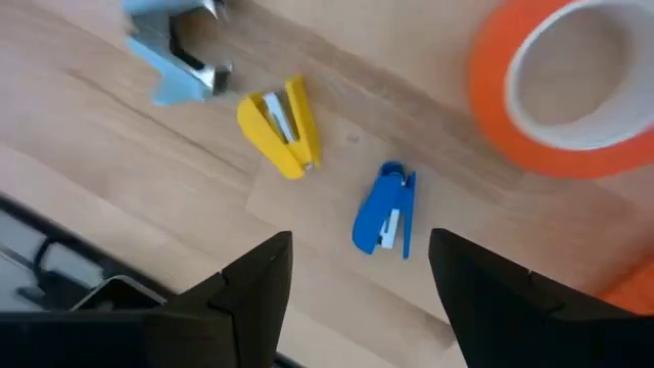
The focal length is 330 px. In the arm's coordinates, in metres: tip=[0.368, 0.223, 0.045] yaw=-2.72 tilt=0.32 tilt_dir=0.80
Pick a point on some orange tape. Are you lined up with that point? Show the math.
Orange tape: at (572, 83)
Going straight down, the gripper lands at: (377, 197)
Gap right in the picture ≈ 0.062 m
Gap up in the picture ≈ 0.046 m
Picture right, in the arm's axes = (cos(yaw), sin(yaw)) = (cos(-2.72), sin(-2.72)) = (-0.912, -0.409)
Picture up, in the arm's axes = (-sin(yaw), cos(yaw)) = (0.409, -0.912)
Move = gap right * picture right + gap up * picture up = 0.062 * (-0.912, -0.409) + 0.046 * (0.409, -0.912) = (-0.038, -0.067) m
Goal = tip + move = (0.368, 0.223) + (-0.038, -0.067) = (0.330, 0.156) m
Length of the move = sqrt((-0.038)^2 + (-0.067)^2) = 0.077 m
Lined up (within 0.02 m)? 0.077 >= 0.02, so no
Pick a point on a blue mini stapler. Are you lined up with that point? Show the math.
Blue mini stapler: at (385, 211)
Going straight down, the gripper lands at: (377, 197)
Gap right in the picture ≈ 0.004 m
Gap up in the picture ≈ -0.005 m
Picture right, in the arm's axes = (cos(yaw), sin(yaw)) = (cos(-2.72), sin(-2.72)) = (-0.912, -0.409)
Picture up, in the arm's axes = (-sin(yaw), cos(yaw)) = (0.409, -0.912)
Move = gap right * picture right + gap up * picture up = 0.004 * (-0.912, -0.409) + (-0.005) * (0.409, -0.912) = (-0.006, 0.003) m
Goal = tip + move = (0.368, 0.223) + (-0.006, 0.003) = (0.362, 0.226) m
Length of the move = sqrt((-0.006)^2 + 0.003^2) = 0.007 m
Lined up (within 0.02 m)? 0.007 < 0.02, so yes
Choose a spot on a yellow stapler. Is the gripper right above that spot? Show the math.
Yellow stapler: at (278, 129)
Going straight down, the gripper lands at: (377, 197)
Gap right in the picture ≈ -0.043 m
Gap up in the picture ≈ 0.025 m
Picture right, in the arm's axes = (cos(yaw), sin(yaw)) = (cos(-2.72), sin(-2.72)) = (-0.912, -0.409)
Picture up, in the arm's axes = (-sin(yaw), cos(yaw)) = (0.409, -0.912)
Move = gap right * picture right + gap up * picture up = -0.043 * (-0.912, -0.409) + 0.025 * (0.409, -0.912) = (0.049, -0.005) m
Goal = tip + move = (0.368, 0.223) + (0.049, -0.005) = (0.417, 0.218) m
Length of the move = sqrt(0.049^2 + (-0.005)^2) = 0.049 m
Lined up (within 0.02 m)? 0.049 >= 0.02, so no
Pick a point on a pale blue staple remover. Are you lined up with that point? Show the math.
Pale blue staple remover: at (180, 51)
Going straight down, the gripper lands at: (377, 197)
Gap right in the picture ≈ -0.083 m
Gap up in the picture ≈ 0.054 m
Picture right, in the arm's axes = (cos(yaw), sin(yaw)) = (cos(-2.72), sin(-2.72)) = (-0.912, -0.409)
Picture up, in the arm's axes = (-sin(yaw), cos(yaw)) = (0.409, -0.912)
Move = gap right * picture right + gap up * picture up = -0.083 * (-0.912, -0.409) + 0.054 * (0.409, -0.912) = (0.098, -0.015) m
Goal = tip + move = (0.368, 0.223) + (0.098, -0.015) = (0.466, 0.208) m
Length of the move = sqrt(0.098^2 + (-0.015)^2) = 0.099 m
Lined up (within 0.02 m)? 0.099 >= 0.02, so no
